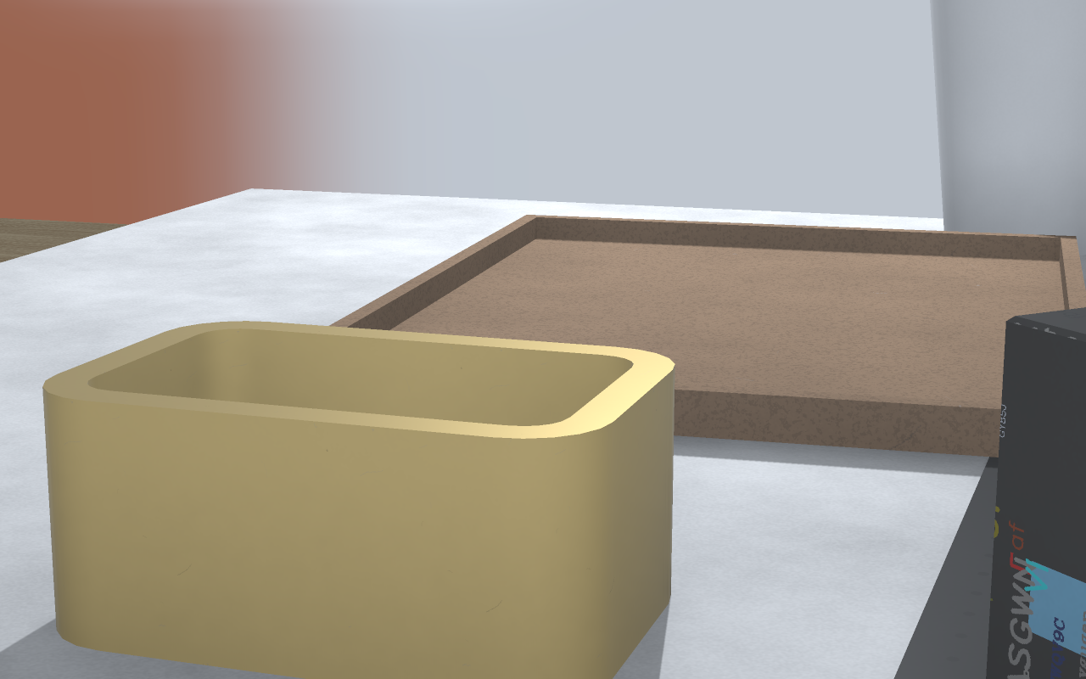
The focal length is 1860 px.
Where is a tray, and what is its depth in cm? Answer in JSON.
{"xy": [362, 502], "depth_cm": 28.3}
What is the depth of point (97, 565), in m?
0.30
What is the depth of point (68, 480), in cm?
29.9
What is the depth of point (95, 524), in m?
0.30
